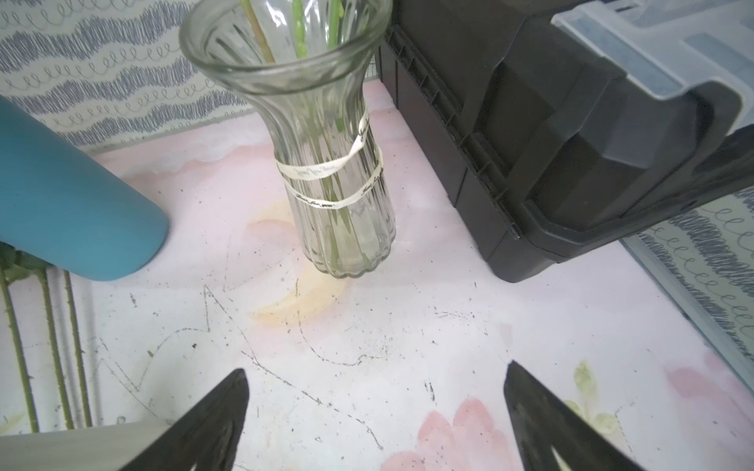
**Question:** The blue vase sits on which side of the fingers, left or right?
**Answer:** left

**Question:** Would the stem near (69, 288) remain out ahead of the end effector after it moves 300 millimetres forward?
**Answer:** nope

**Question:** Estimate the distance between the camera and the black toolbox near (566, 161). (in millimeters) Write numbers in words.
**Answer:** one hundred forty-nine millimetres

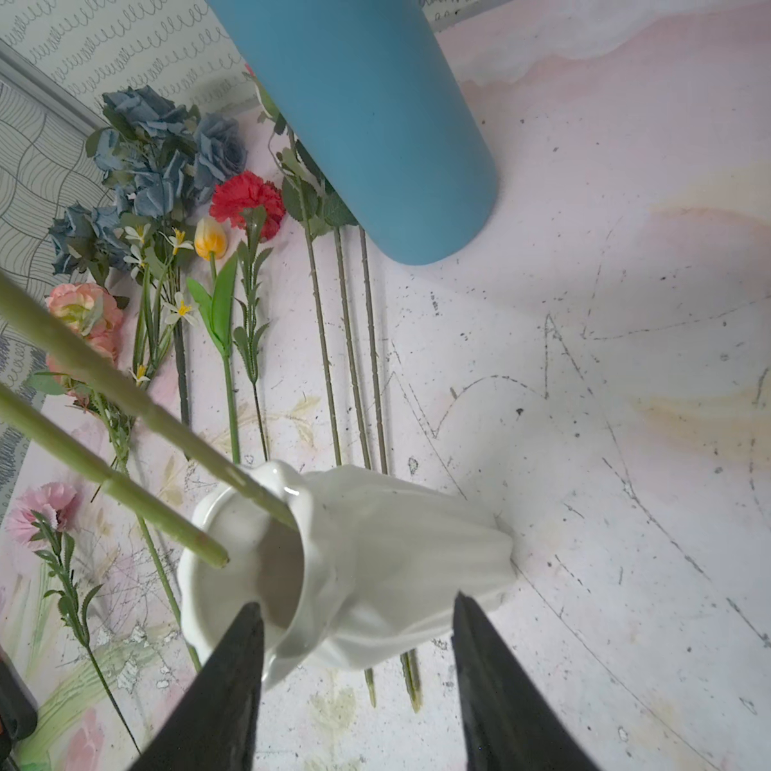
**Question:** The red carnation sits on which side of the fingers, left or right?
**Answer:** left

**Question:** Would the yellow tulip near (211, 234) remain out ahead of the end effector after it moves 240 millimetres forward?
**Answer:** yep

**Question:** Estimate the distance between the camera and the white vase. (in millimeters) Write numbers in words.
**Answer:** one hundred twelve millimetres

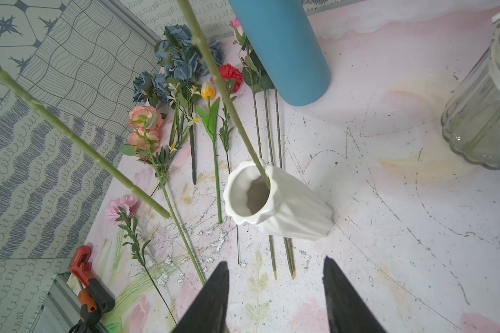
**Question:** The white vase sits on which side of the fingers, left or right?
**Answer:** right

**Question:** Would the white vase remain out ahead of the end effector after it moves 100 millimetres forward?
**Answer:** nope

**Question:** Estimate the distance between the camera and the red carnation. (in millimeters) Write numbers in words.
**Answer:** four hundred fifty-six millimetres

